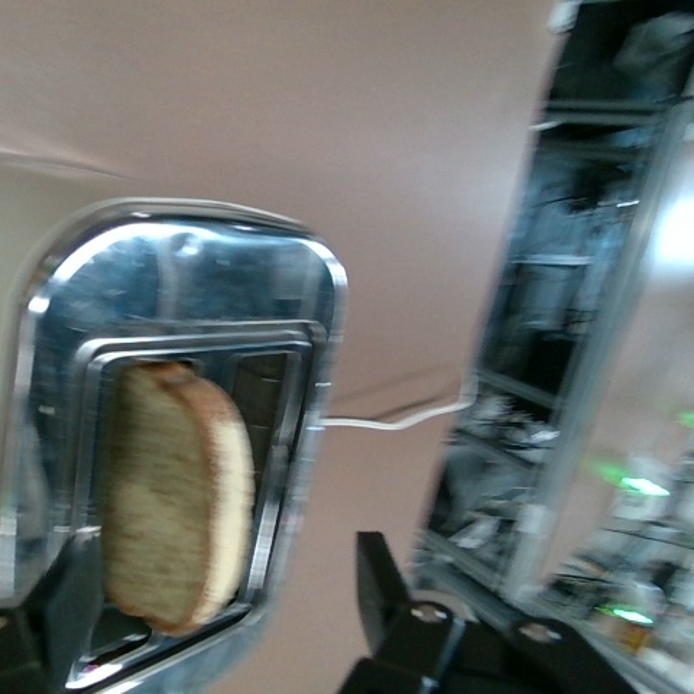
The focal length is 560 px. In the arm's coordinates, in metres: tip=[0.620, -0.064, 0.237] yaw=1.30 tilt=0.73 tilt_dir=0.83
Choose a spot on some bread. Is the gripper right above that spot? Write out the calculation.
Bread: at (172, 493)
Spot straight below the gripper: (140, 467)
Error right in the picture ≈ 0.007 m
Error up in the picture ≈ -0.009 m
Picture right, in the arm's axes = (cos(yaw), sin(yaw)) = (cos(1.30), sin(1.30)) = (0.267, 0.964)
Picture up, in the arm's axes = (-sin(yaw), cos(yaw)) = (-0.964, 0.267)
Move = error right * picture right + error up * picture up = 0.007 * (0.267, 0.964) + (-0.009) * (-0.964, 0.267) = (0.011, 0.004) m
Target = tip + move = (0.620, -0.064) + (0.011, 0.004) = (0.631, -0.060) m
Length of the move = sqrt(0.011^2 + 0.004^2) = 0.012 m
Lined up (within 0.02 m)? 0.012 < 0.02, so yes
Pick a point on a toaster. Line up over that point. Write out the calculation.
Toaster: at (87, 420)
Spot straight below the gripper: (140, 467)
Error right in the picture ≈ -0.014 m
Error up in the picture ≈ 0.022 m
Picture right, in the arm's axes = (cos(yaw), sin(yaw)) = (cos(1.30), sin(1.30)) = (0.267, 0.964)
Picture up, in the arm's axes = (-sin(yaw), cos(yaw)) = (-0.964, 0.267)
Move = error right * picture right + error up * picture up = -0.014 * (0.267, 0.964) + 0.022 * (-0.964, 0.267) = (-0.025, -0.008) m
Target = tip + move = (0.620, -0.064) + (-0.025, -0.008) = (0.595, -0.072) m
Length of the move = sqrt((-0.025)^2 + (-0.008)^2) = 0.026 m
Already lined up (within 0.02 m)? 0.026 >= 0.02, so no
